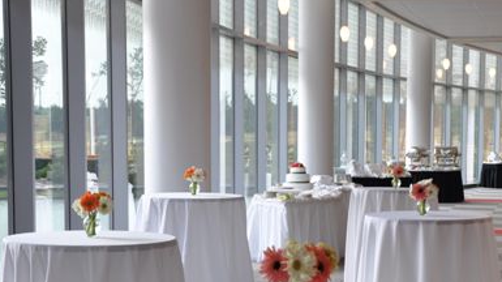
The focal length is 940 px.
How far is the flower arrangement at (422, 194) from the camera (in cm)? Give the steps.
Endpoints: (411, 184), (426, 213)
Physical span ~ 19.3 cm
Apparent span = sqrt((426 - 411)**2 + (213 - 184)**2) = 33 px
Distance from the camera = focal length * physical span / apparent span = 940 * 19.3 / 33 = 549.8 cm
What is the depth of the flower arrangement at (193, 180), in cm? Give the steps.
Endpoints: (194, 165), (194, 195)
Physical span ~ 22.4 cm
Apparent span = 195 - 165 = 30 px
Distance from the camera = focal length * physical span / apparent span = 940 * 22.4 / 30 = 701.9 cm
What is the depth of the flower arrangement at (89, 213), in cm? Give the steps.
Endpoints: (89, 189), (89, 237)
Physical span ~ 21.4 cm
Apparent span = 237 - 189 = 48 px
Distance from the camera = focal length * physical span / apparent span = 940 * 21.4 / 48 = 419.1 cm
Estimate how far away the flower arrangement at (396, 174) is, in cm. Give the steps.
Endpoints: (396, 160), (396, 188)
Physical span ~ 28.1 cm
Apparent span = 188 - 160 = 28 px
Distance from the camera = focal length * physical span / apparent span = 940 * 28.1 / 28 = 943.4 cm
